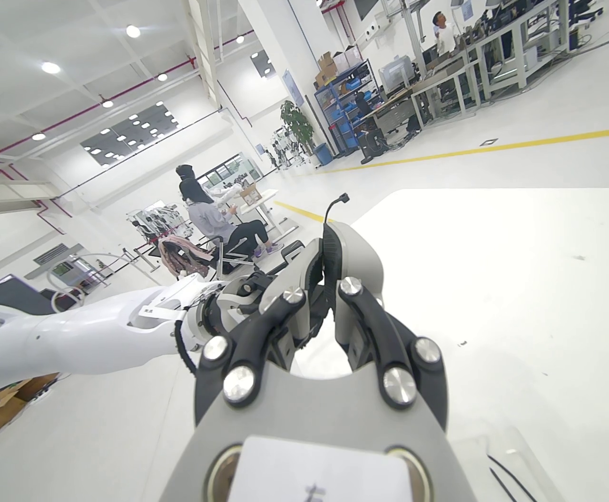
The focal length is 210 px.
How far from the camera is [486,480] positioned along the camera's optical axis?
0.625 feet

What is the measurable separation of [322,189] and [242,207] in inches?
62.10

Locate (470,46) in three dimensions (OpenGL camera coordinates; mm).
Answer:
(2165, 2761, -3104)

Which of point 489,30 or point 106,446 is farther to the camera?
point 489,30

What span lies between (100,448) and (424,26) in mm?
6713

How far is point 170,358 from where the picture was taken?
1943 millimetres

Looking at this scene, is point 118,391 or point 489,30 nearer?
point 118,391

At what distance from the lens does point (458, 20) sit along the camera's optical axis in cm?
331.1

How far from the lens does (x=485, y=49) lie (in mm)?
3100

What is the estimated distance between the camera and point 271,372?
6.2 centimetres

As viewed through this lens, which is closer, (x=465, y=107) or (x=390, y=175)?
(x=390, y=175)

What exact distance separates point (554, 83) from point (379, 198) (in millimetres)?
2501

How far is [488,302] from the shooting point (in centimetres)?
31.3

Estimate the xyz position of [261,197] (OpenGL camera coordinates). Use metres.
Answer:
(-0.808, 0.486, -2.808)

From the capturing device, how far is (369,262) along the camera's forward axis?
0.101m

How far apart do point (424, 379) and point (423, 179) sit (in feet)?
8.534

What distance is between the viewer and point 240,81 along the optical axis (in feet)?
18.687

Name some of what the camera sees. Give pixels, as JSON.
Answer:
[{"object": "zip tie", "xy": [343, 197]}]
